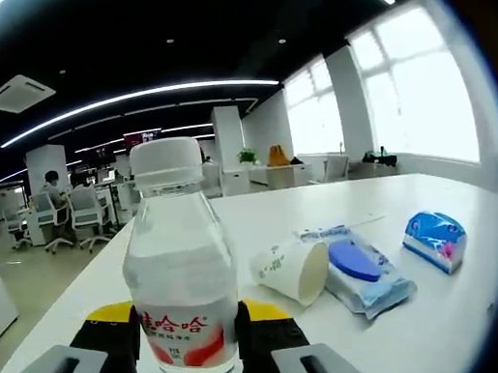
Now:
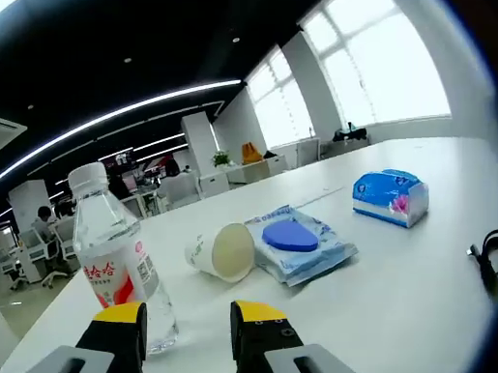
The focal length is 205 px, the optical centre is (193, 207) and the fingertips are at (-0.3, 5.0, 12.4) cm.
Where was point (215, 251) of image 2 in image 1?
[303, 272]
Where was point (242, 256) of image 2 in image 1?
[319, 279]
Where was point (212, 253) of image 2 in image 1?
[300, 274]
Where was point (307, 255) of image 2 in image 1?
[374, 286]
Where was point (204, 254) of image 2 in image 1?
[285, 272]
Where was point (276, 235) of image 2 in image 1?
[343, 258]
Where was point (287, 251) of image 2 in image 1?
[357, 279]
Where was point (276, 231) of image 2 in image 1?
[342, 254]
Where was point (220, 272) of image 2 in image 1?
[300, 294]
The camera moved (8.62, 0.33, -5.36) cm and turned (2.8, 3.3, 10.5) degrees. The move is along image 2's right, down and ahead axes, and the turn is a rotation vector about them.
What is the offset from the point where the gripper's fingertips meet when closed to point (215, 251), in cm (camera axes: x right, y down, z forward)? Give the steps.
Same point in image 1: (303, 272)
Lens distortion: too large to triangulate
Estimated depth: about 23.6 cm
Right of the camera = (x - centre x) * depth / focal length = (215 - 193) * 23.6 / 205 = 2.5 cm
Down from the camera = (y - centre y) * depth / focal length = (251 - 207) * 23.6 / 205 = 5.1 cm
Offset = (right, down, depth) - fingertips = (2.5, 5.1, 23.6) - (-0.3, 5.0, 12.4) = (2.8, 0.1, 11.2) cm
Between the fingers? no
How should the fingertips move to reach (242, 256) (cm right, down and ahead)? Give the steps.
Same point in image 1: (319, 279)
Lens distortion: too large to triangulate
Estimated depth: about 25.5 cm
Right of the camera: about 6.3 cm
Down from the camera: about 6.3 cm
Offset = (right, down, depth) - fingertips = (6.3, 6.3, 25.5) - (-0.3, 5.0, 12.4) = (6.6, 1.3, 13.1) cm
Between the fingers? no
